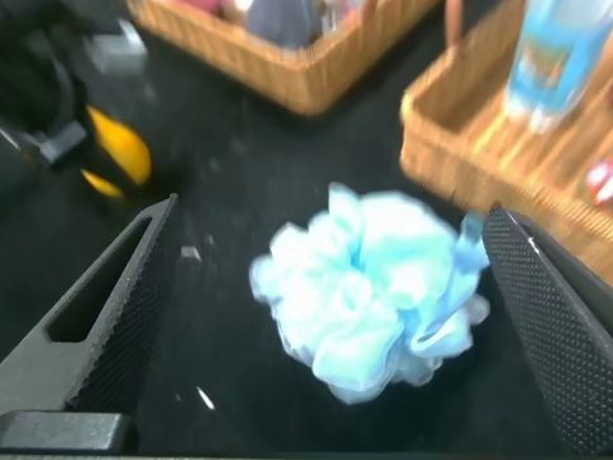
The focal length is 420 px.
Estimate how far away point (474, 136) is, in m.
0.396
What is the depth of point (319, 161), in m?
0.422
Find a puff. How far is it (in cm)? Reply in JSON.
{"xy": [376, 300], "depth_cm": 24.7}
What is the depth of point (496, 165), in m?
0.304
